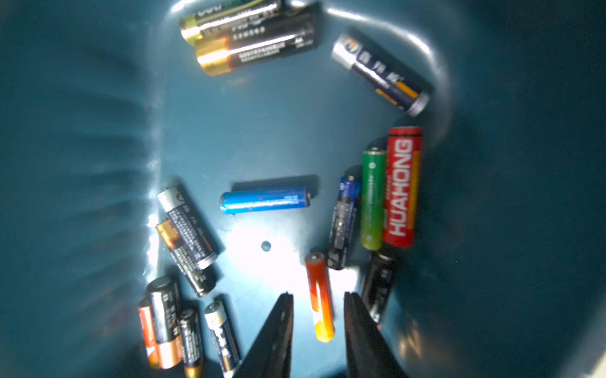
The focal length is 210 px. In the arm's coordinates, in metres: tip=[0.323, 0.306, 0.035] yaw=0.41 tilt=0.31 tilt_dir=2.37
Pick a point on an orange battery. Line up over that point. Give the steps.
Orange battery: pixel (315, 277)
Going straight down, the gripper lands at: (320, 292)
Offset right in the picture ~ -0.003 m
Offset up in the picture ~ 0.007 m
Picture right, in the arm's axes = (cos(yaw), sin(yaw)) = (cos(0.41), sin(0.41)) = (0.917, 0.399)
Picture up, in the arm's axes = (-sin(yaw), cos(yaw)) = (-0.399, 0.917)
Move = offset right * picture right + offset up * picture up = -0.003 * (0.917, 0.399) + 0.007 * (-0.399, 0.917) = (-0.006, 0.005) m
Target = tip + move = (0.323, 0.306) + (-0.006, 0.005) = (0.317, 0.311) m
Distance to move = sqrt((-0.006)**2 + 0.005**2) = 0.008 m
Lined up before moving (within 0.02 m)? 0.008 < 0.02, so yes
